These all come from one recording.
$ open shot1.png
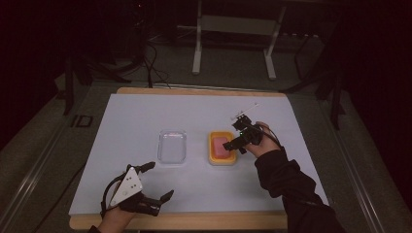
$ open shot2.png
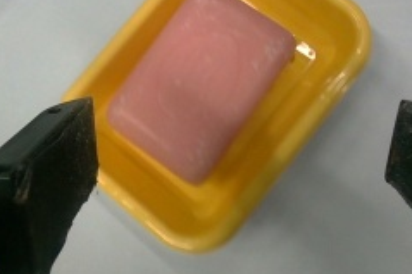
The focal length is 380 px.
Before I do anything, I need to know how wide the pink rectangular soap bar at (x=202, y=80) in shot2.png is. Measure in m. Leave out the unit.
0.05
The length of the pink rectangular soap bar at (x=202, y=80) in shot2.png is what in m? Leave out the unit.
0.07
